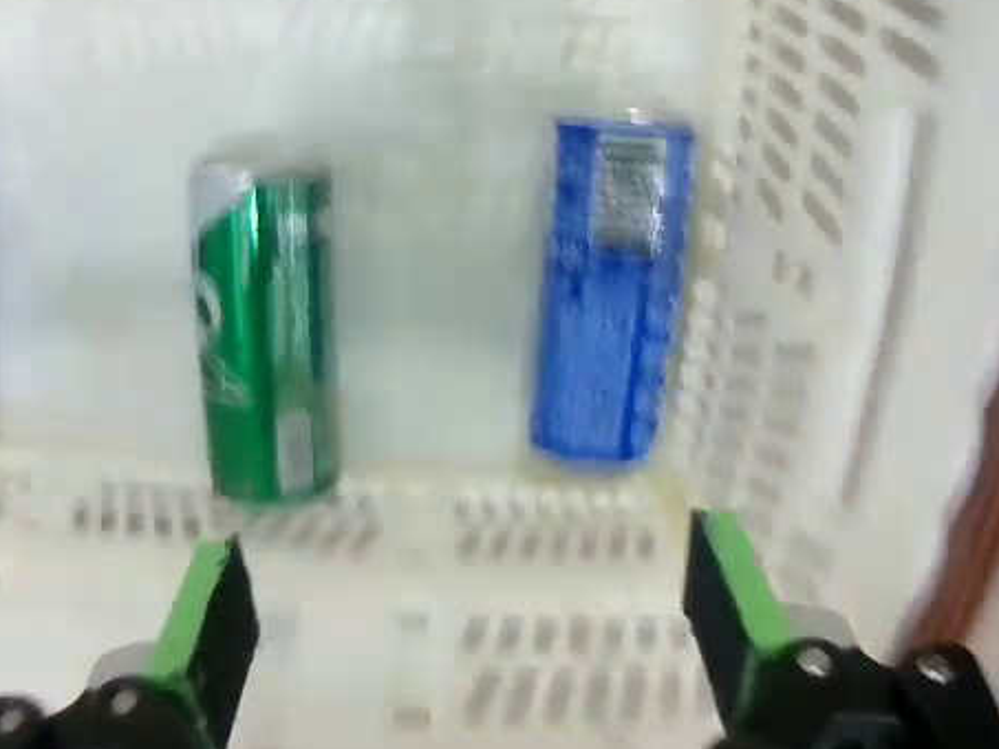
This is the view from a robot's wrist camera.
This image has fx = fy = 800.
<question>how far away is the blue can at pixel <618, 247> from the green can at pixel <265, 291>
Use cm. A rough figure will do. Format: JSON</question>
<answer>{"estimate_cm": 12}</answer>
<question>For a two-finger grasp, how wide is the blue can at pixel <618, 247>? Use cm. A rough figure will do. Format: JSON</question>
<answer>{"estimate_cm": 5}</answer>
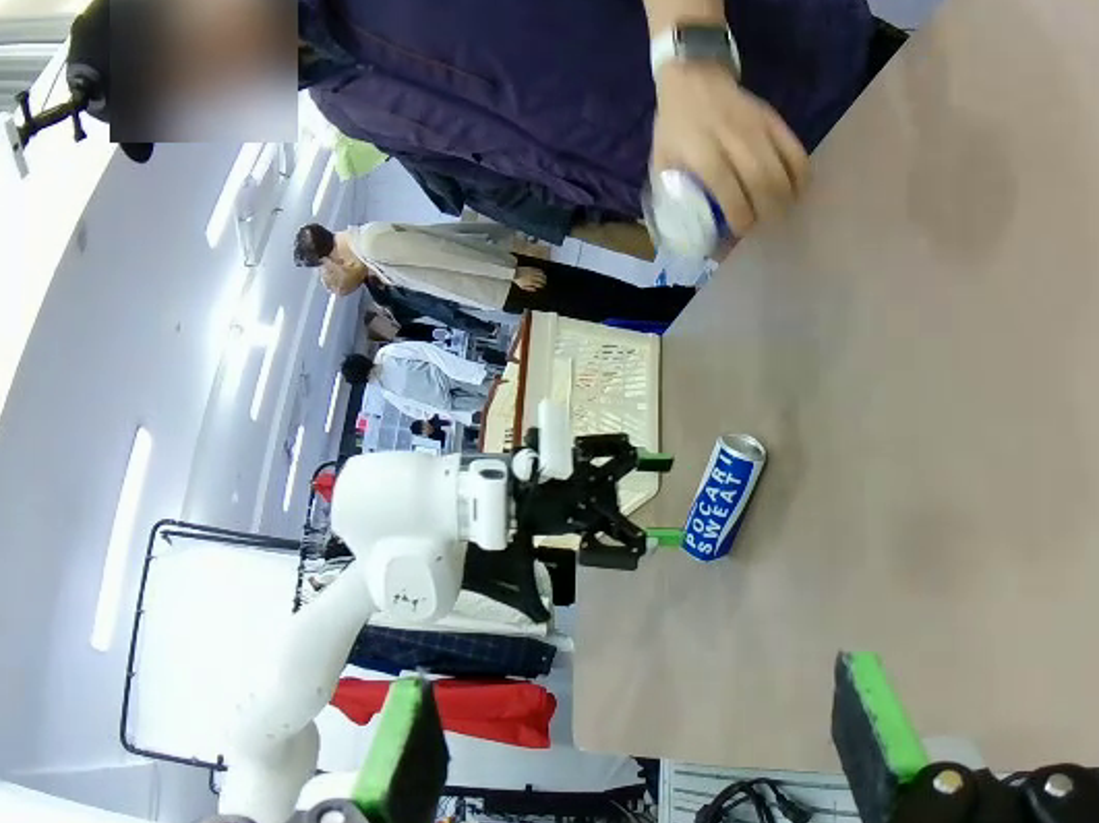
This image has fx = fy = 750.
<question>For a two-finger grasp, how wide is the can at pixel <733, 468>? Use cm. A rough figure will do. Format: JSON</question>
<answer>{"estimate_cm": 5}</answer>
